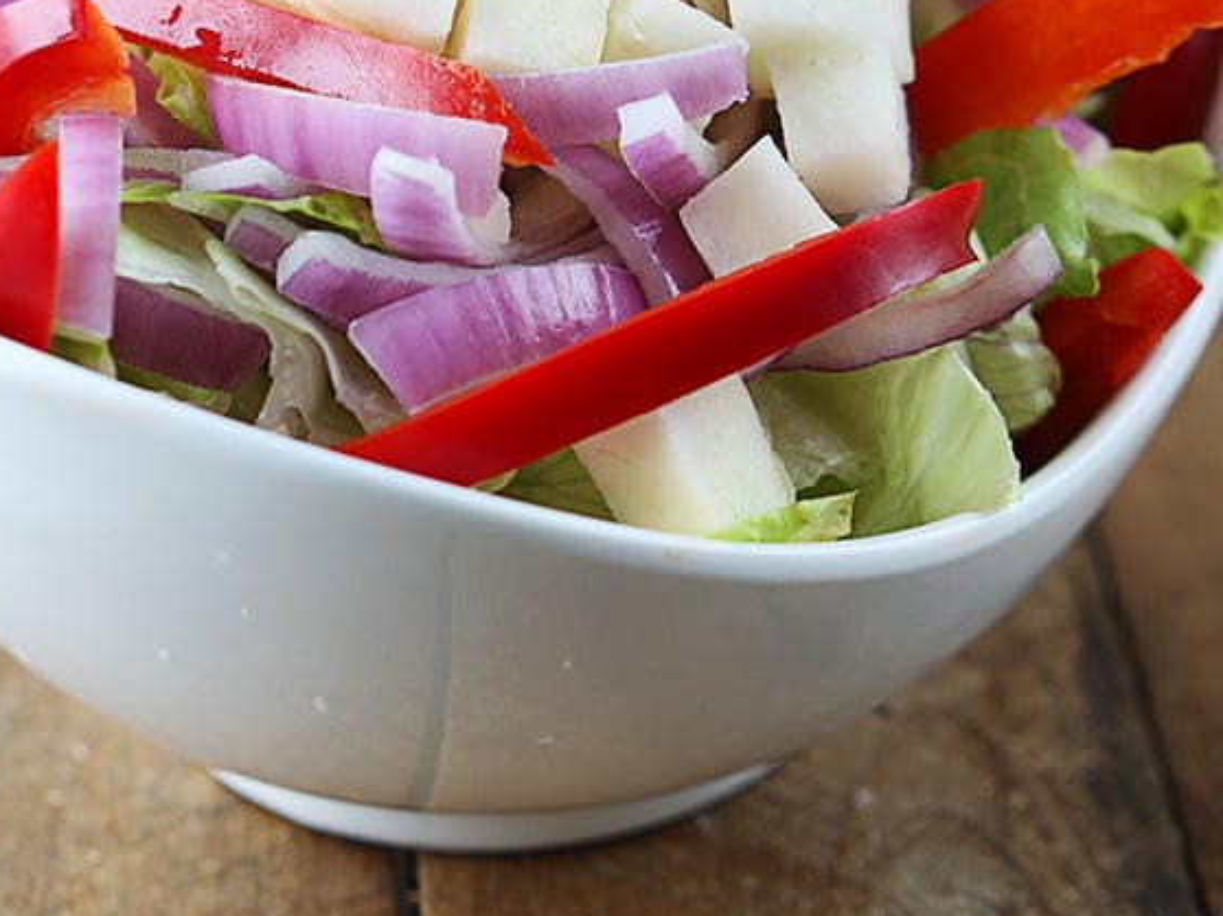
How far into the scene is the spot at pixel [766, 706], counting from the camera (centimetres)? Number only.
54.7
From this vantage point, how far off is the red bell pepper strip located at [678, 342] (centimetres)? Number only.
52.7
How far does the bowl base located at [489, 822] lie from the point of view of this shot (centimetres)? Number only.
58.6
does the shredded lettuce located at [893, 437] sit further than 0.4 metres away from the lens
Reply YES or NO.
YES
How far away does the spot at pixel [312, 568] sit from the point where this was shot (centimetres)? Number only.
51.5
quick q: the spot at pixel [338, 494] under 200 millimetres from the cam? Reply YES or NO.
NO
